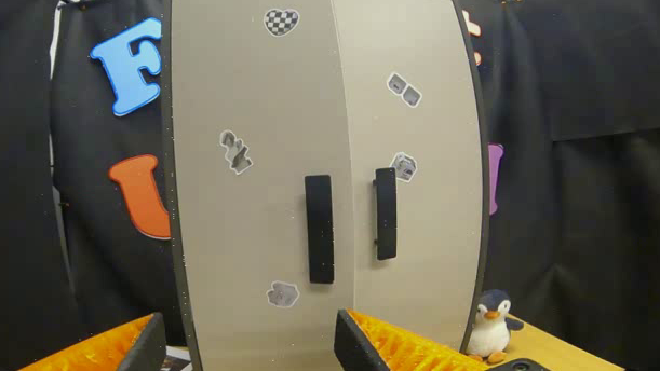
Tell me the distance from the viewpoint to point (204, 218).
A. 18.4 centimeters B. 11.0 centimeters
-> A.
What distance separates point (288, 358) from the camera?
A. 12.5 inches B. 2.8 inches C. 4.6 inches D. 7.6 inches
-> D.
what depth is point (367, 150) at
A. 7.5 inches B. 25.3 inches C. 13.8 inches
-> A.
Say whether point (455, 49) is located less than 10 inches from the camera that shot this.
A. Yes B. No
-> A.
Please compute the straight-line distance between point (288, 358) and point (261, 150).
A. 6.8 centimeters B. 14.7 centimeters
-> B.
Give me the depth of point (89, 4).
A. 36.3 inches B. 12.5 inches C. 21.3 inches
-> B.
